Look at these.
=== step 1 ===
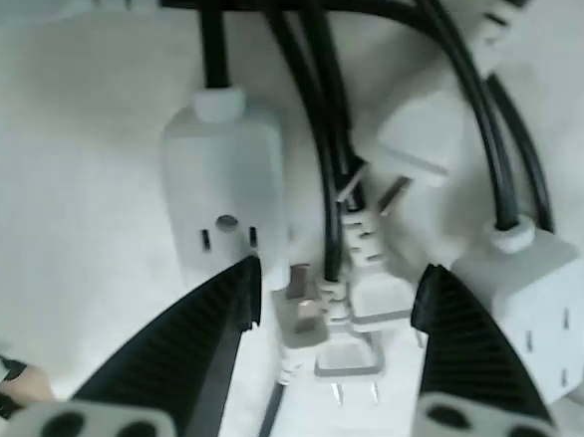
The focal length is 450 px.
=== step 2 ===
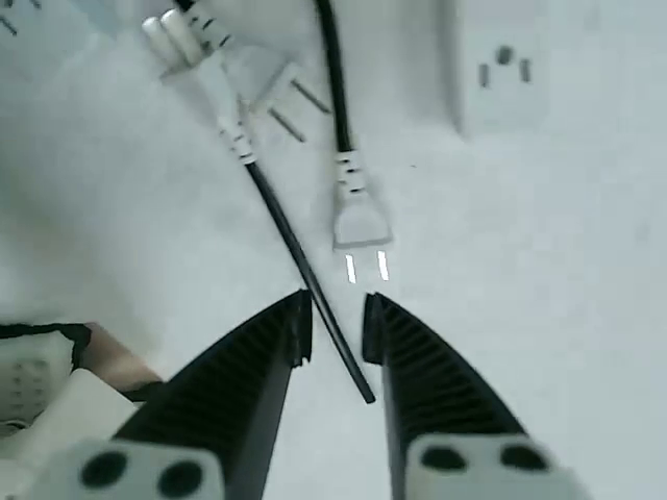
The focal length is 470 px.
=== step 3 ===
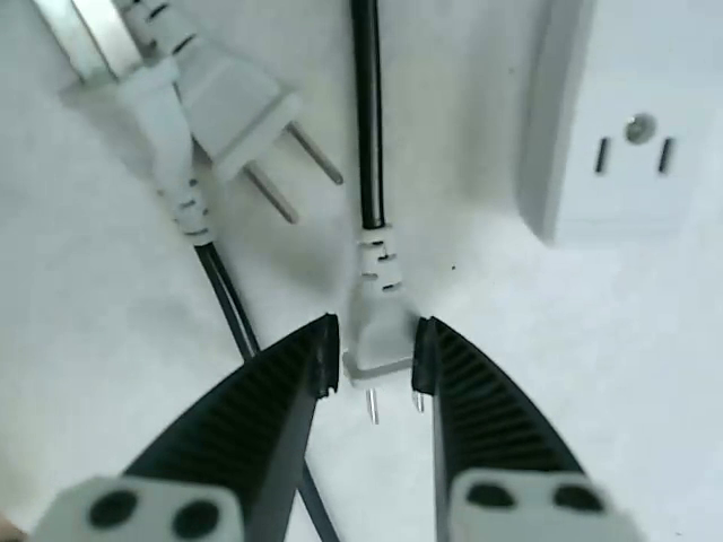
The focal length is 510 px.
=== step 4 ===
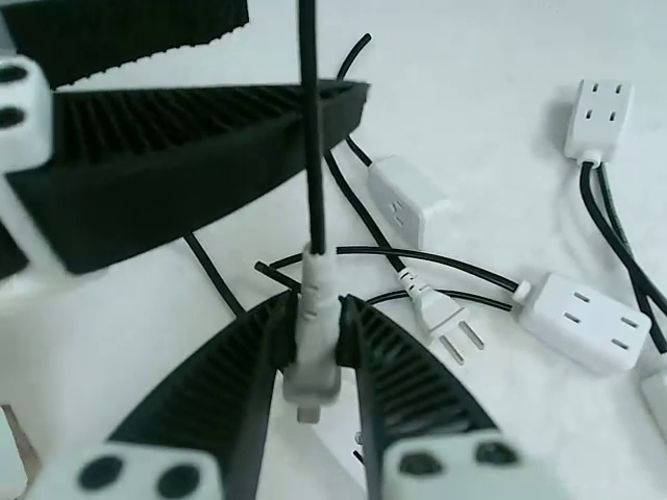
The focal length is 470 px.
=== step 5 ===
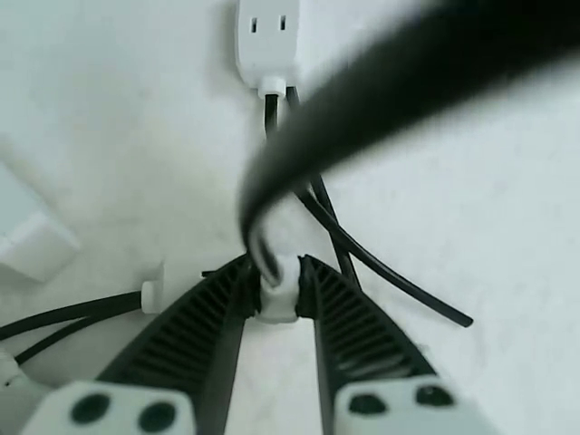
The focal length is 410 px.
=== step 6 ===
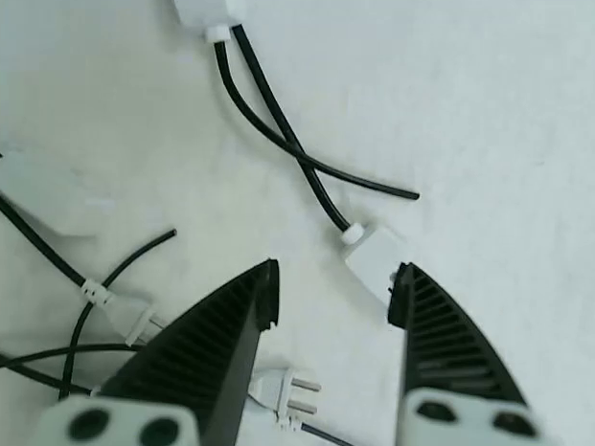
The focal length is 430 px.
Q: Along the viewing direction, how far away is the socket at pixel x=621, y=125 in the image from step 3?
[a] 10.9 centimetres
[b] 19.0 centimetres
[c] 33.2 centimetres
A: a
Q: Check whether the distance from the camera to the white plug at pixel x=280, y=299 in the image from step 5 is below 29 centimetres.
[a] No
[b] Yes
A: b
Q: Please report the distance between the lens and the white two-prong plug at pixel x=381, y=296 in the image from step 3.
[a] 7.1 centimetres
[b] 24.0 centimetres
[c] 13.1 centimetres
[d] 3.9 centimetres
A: c
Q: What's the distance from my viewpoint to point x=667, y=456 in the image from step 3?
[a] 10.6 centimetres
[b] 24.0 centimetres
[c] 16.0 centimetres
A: c
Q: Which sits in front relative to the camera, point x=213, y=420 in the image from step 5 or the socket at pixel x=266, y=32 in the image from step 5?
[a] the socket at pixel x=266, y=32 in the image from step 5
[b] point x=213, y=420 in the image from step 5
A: b
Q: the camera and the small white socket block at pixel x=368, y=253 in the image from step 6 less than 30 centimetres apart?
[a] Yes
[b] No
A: a
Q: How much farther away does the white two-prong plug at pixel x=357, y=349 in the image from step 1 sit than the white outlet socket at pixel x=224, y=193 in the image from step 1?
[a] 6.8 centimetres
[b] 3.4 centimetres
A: b
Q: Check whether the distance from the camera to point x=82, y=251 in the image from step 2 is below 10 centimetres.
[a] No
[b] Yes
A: a
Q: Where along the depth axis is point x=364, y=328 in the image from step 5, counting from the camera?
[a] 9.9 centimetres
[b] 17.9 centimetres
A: a
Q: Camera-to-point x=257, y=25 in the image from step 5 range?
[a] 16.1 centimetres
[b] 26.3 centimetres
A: a
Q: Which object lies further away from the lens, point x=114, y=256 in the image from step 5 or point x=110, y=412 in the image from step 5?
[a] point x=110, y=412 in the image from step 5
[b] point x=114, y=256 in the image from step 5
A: b
